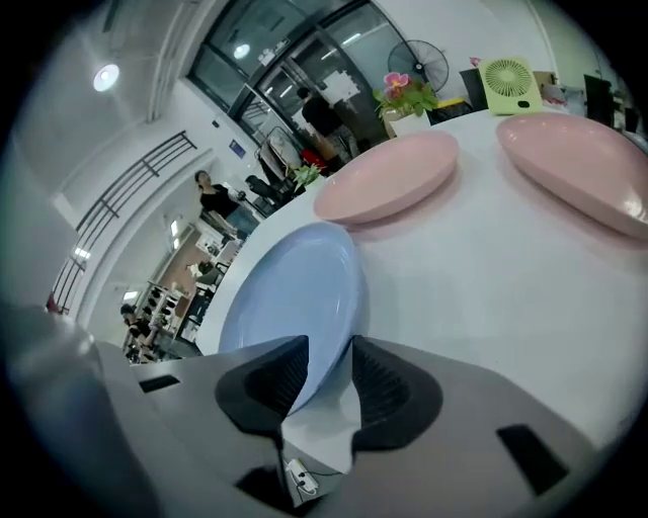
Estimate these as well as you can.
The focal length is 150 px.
Q: Depth to the spot at pixel (470, 301), please.
A: Approx. 0.12 m
Q: Straight-line distance, the spot at pixel (194, 311) to the spot at pixel (369, 124)?
A: Approx. 5.20 m
Q: the depth at the spot at pixel (369, 124)?
A: Approx. 2.45 m
Q: For this image, is the camera closer to the spot at pixel (295, 203) or not, when compared with the spot at pixel (209, 167)? (yes/no)
A: Yes
Q: Distance of the spot at pixel (230, 176) from the lens?
A: Approx. 4.10 m
